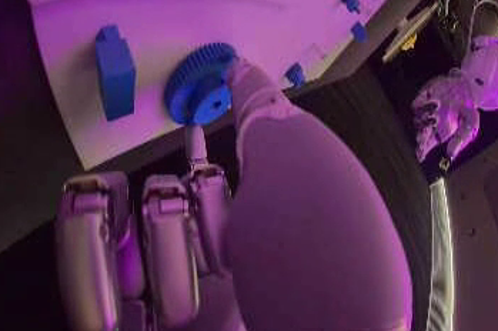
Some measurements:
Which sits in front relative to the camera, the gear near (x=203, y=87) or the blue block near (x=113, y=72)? blue block
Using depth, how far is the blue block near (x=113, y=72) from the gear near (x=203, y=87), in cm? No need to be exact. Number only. 7
